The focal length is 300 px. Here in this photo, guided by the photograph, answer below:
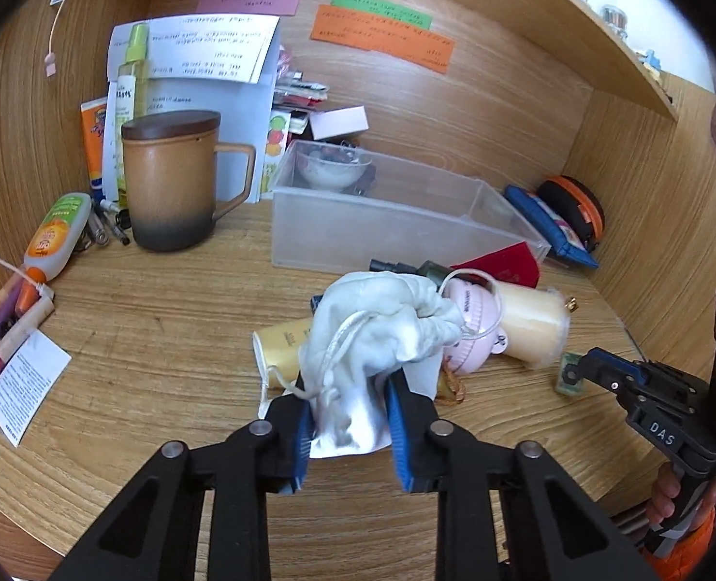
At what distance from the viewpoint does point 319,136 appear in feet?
1.12

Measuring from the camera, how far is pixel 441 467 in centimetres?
6.7

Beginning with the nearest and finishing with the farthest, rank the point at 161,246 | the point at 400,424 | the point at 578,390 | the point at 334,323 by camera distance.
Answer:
the point at 400,424 → the point at 334,323 → the point at 578,390 → the point at 161,246

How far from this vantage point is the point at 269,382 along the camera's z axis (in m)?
0.15

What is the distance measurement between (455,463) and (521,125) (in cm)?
57.1

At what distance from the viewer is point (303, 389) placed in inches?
4.02

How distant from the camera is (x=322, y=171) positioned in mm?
345

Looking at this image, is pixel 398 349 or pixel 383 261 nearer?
pixel 398 349

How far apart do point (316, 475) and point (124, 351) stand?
144 millimetres

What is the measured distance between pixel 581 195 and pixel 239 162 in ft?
1.74

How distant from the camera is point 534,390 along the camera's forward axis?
205 mm

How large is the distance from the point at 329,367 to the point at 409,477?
4.7cm

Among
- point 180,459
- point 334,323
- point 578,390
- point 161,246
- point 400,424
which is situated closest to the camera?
point 180,459

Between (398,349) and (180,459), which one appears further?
(398,349)

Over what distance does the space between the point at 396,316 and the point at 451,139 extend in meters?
0.45

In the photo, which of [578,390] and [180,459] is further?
[578,390]

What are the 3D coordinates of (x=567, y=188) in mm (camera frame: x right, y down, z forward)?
(375, -184, 412)

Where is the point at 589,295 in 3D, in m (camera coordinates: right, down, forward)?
(0.381, 0.005, 0.381)

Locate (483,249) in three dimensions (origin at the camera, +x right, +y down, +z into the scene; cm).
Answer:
(11.2, -3.7, 24.7)

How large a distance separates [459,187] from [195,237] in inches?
12.71

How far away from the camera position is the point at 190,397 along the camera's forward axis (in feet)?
0.46

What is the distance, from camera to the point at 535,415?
0.607ft

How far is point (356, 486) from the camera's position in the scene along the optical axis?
0.13 meters
